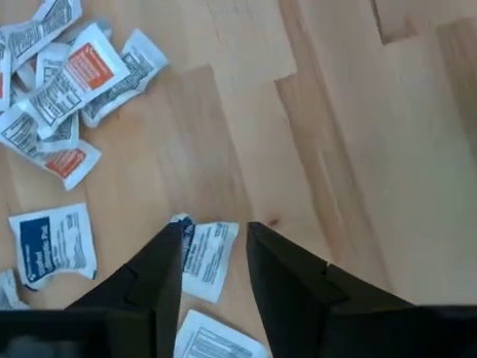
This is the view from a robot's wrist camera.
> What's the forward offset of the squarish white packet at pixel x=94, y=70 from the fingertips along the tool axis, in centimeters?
9.6 cm
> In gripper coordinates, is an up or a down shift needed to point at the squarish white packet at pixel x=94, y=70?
up
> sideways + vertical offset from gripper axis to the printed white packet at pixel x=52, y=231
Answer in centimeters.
left: 9.1 cm and down: 4.1 cm
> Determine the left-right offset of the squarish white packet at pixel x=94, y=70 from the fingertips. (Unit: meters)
left: 0.063 m
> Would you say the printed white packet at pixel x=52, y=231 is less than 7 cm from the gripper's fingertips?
no
